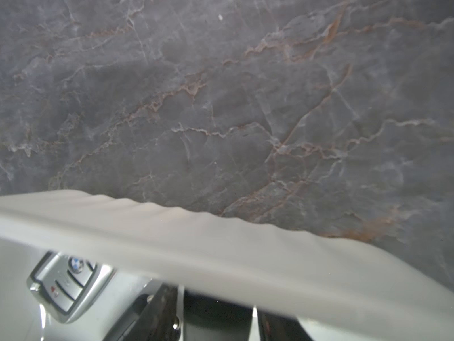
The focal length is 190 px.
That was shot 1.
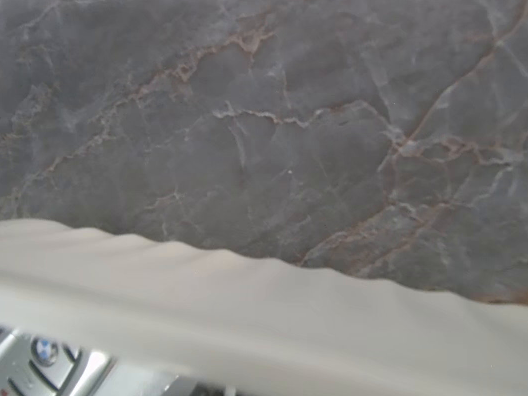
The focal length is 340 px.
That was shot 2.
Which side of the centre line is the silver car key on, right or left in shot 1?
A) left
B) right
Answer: A)
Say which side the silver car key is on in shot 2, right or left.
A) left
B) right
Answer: A)
